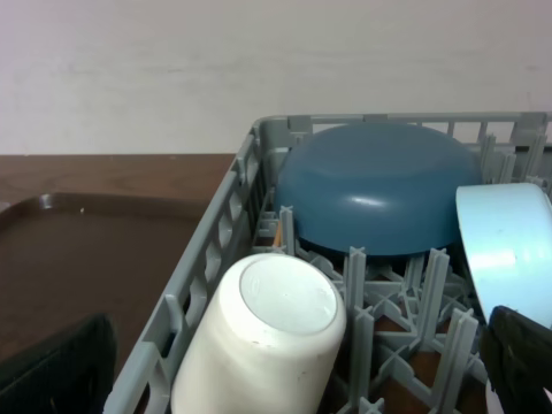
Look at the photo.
Estimate depth: the spot at pixel 161,100. I need it in centimetres. Answer: 60.2 centimetres
Please estimate how far the spot at pixel 296,105 lies from the spot at pixel 161,100. I need it in centimetres. Answer: 21.5 centimetres
What distance separates the spot at pixel 412,337 from the camera? I need it in centimetres. Answer: 27.0 centimetres
Depth estimate for the spot at pixel 392,188, please. I need it in centimetres. Answer: 27.8 centimetres
From the viewpoint of this shot, is the spot at pixel 296,105 under 30 centimetres away? Return a boolean. Answer: false
